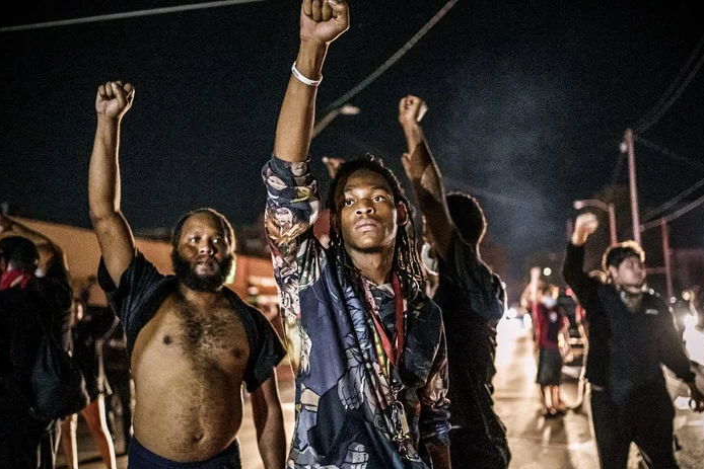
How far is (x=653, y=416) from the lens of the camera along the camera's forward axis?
14.7 ft

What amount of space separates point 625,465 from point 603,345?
868 millimetres

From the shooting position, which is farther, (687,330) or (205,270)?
(687,330)

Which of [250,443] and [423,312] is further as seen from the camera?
[250,443]

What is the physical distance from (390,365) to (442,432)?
0.44 metres

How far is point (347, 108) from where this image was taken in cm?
1601

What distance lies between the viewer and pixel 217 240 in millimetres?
3428

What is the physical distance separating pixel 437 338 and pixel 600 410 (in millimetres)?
2928

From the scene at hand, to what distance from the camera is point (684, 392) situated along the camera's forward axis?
11609 mm

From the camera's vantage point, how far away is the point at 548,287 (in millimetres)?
12181

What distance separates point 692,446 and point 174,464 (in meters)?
6.88

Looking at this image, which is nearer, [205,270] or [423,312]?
[423,312]

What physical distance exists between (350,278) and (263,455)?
148 cm

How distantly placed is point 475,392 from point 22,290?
10.4 ft

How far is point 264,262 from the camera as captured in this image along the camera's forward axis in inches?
1539

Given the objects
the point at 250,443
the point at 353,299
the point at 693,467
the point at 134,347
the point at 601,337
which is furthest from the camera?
the point at 250,443

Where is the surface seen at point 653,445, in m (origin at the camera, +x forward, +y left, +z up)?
(4.45, -2.15, -1.51)

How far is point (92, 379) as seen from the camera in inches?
270

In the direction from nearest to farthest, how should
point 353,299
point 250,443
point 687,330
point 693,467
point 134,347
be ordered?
point 353,299
point 134,347
point 693,467
point 250,443
point 687,330

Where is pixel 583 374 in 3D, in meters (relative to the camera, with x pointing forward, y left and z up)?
(4.97, -1.85, -1.11)

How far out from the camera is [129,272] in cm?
317

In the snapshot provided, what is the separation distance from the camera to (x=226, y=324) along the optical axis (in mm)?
3317

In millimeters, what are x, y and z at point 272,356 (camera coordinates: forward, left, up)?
(3396, 430, -658)
